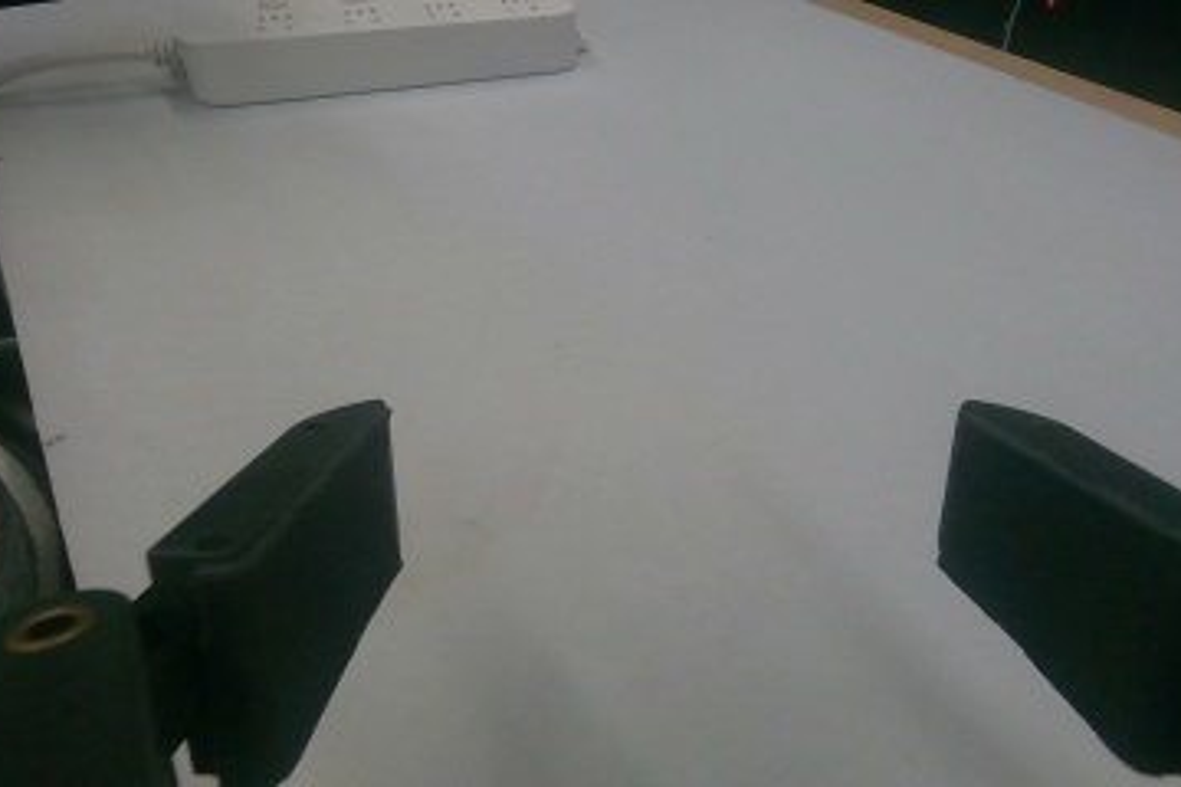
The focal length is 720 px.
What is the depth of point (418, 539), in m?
0.180
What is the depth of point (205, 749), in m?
0.065
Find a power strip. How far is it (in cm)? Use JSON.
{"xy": [267, 50], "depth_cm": 34.3}
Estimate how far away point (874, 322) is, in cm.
25.1
